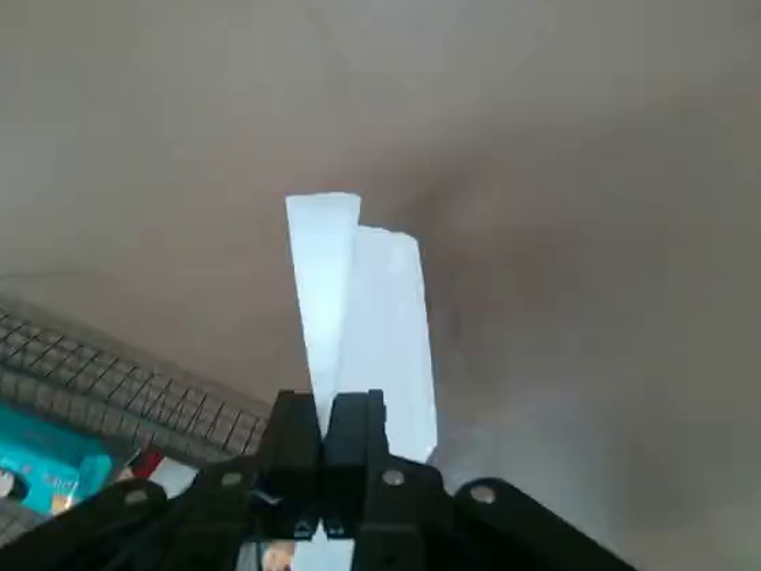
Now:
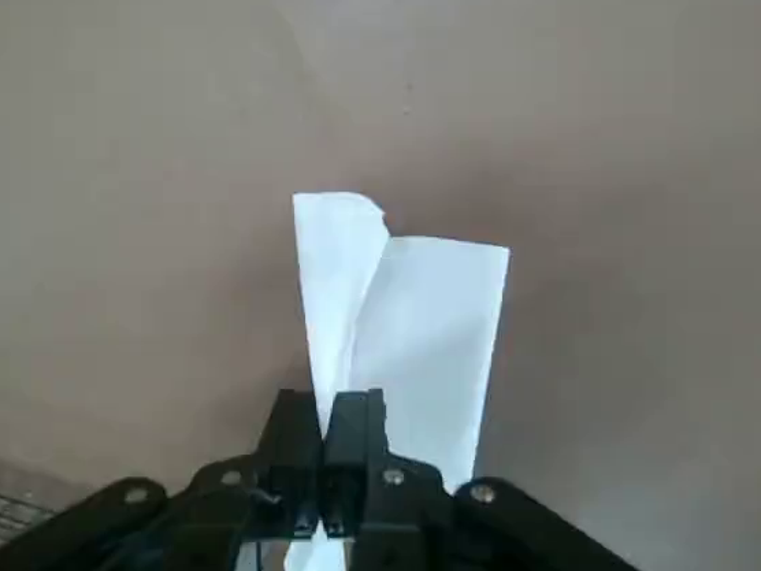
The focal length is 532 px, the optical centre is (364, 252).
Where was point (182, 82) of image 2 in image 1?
[287, 127]
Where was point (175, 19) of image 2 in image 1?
[288, 88]
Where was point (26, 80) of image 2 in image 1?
[186, 111]
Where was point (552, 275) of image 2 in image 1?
[502, 274]
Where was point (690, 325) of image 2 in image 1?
[583, 314]
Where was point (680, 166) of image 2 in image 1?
[589, 218]
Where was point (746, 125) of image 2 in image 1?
[632, 199]
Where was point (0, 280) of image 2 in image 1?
[151, 233]
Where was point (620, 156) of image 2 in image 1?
[554, 208]
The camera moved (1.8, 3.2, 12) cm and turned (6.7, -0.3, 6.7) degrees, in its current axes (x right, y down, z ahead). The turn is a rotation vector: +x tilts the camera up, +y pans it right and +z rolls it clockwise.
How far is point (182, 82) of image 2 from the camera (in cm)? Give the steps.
Match in image 1: (287, 127)
Lens distortion: small
With the camera's turn undone = (287, 127) rotated by (-6.7, 0.3, -6.7) degrees = (281, 201)
Disparity in y = 201 − 82 = 119 px
Pixels from centre = 201 − 252 = -51 px
Depth = (focal length × move down − pixels from centre × move ahead) ÷ disparity = (532 × 3.2 − (-51) × 12) ÷ 119 = (1702.4 − (-612)) ÷ 119 = 2314.4 ÷ 119 = 19.4 cm
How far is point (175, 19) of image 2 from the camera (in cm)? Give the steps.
Match in image 1: (288, 88)
Lens distortion: small
With the camera's turn undone = (288, 88) rotated by (-6.7, 0.3, -6.7) degrees = (278, 163)
Disparity in y = 163 − 19 = 144 px
Pixels from centre = 163 − 252 = -89 px
Depth = (focal length × move down − pixels from centre × move ahead) ÷ disparity = (532 × 3.2 − (-89) × 12) ÷ 144 = (1702.4 − (-1068)) ÷ 144 = 2770.4 ÷ 144 = 19.2 cm
